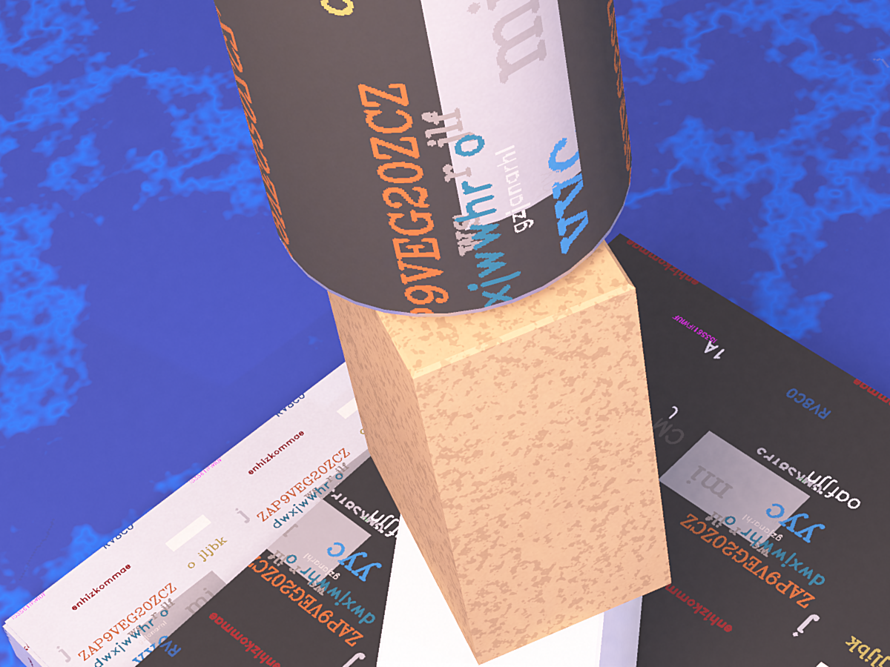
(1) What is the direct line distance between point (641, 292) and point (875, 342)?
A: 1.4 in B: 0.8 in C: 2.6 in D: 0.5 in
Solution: C: 2.6 in
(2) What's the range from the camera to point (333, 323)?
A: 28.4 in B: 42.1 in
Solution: A: 28.4 in
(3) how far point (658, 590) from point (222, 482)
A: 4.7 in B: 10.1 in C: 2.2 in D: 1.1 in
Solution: A: 4.7 in
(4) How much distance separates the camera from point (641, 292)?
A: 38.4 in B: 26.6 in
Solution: B: 26.6 in
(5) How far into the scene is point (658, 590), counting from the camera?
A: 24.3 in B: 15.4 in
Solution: A: 24.3 in
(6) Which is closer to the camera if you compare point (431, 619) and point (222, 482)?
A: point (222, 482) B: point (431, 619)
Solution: B: point (431, 619)
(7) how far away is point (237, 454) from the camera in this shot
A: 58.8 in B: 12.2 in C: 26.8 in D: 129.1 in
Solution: C: 26.8 in
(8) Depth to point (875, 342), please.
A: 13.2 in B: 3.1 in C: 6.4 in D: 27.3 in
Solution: D: 27.3 in
